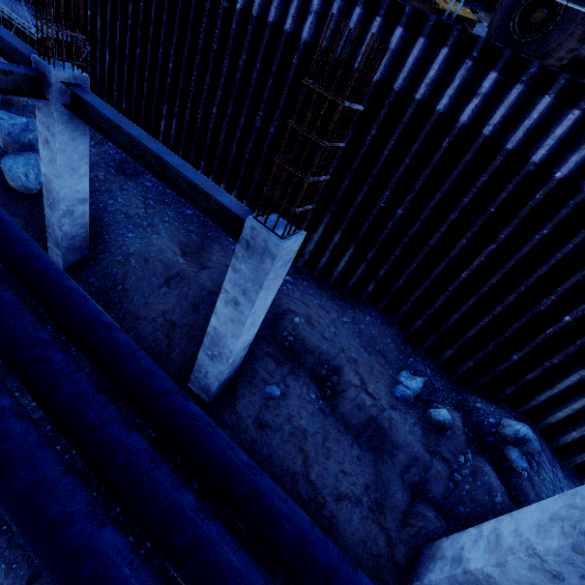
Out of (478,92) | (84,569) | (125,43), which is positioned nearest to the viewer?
(84,569)

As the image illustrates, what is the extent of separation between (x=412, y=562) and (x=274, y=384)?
372 cm

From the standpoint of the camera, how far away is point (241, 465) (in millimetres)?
4472

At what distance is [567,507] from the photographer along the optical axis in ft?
11.8

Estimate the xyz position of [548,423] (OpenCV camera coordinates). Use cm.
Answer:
(589, 301, 719)

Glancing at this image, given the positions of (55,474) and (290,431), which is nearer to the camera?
(55,474)

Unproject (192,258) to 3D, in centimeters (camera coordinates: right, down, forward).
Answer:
(-272, -92, 843)

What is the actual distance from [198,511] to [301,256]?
6.70 m

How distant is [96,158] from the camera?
32.8 ft

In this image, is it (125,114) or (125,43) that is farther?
(125,114)

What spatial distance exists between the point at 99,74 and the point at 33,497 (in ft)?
42.7

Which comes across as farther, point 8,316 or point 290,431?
point 290,431

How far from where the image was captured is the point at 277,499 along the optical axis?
4.34m

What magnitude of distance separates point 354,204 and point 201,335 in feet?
15.9

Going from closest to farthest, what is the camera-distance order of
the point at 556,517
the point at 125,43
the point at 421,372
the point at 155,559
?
1. the point at 556,517
2. the point at 155,559
3. the point at 421,372
4. the point at 125,43

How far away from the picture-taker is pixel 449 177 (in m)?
6.45

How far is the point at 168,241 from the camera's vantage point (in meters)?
8.41

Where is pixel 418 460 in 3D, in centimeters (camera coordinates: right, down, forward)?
(243, 326, 606)

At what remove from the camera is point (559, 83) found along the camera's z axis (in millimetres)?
5155

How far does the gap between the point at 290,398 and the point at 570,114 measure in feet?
23.4

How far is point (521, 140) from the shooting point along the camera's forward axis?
5703mm

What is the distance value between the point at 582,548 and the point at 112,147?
552 inches

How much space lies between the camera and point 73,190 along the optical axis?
6510mm
